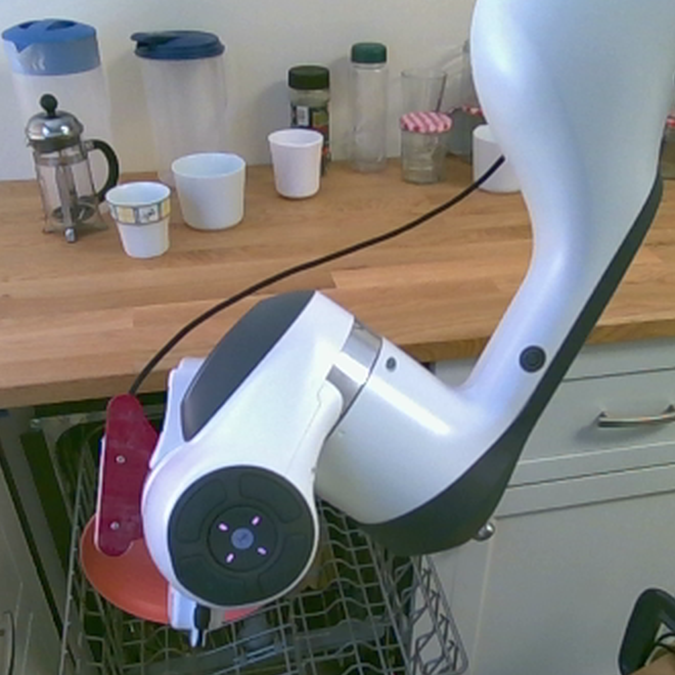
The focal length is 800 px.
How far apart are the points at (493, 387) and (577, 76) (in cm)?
15.8
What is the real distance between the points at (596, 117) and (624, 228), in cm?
5.9
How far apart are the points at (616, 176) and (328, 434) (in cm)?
19.1
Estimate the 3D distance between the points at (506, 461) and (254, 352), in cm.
15.1
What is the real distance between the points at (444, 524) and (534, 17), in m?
0.25
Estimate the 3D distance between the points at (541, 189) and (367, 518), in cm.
19.9
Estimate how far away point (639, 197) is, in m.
0.40
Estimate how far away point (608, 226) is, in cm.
40.0
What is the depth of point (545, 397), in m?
0.44
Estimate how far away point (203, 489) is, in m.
0.38
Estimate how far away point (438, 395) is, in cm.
45.2
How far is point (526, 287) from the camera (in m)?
0.45
